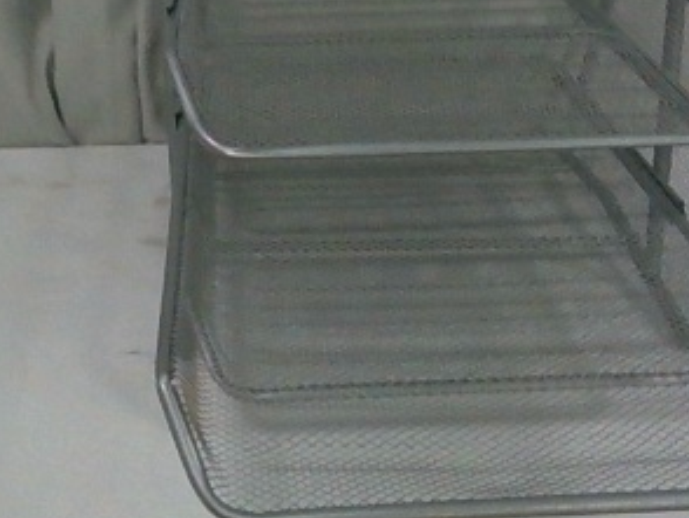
[request] depth of the spot at pixel column 636, row 66
I need it in centimetres. Digits only.
[reply] 53
[request] camera to the spot at pixel column 568, row 172 distance pls
I need it in centimetres. Digits only.
[reply] 68
[request] dist the spot at pixel column 568, row 172 to the spot at pixel column 85, row 195, in centimetres? Digits only.
[reply] 34
[request] In this image, which is closer: the spot at pixel column 41, row 106 or the spot at pixel column 540, row 282?
[reply] spot at pixel column 540, row 282
[request] camera to the spot at pixel column 144, row 244 distance pls
I need it in centimetres. Digits only.
[reply] 60
[request] Camera-to-spot at pixel column 85, row 195 range, in centimetres? Digits only.
[reply] 65
[request] How far does the spot at pixel column 113, row 90 lie from the point of view of this shot, in centimetres? Digits only.
[reply] 68
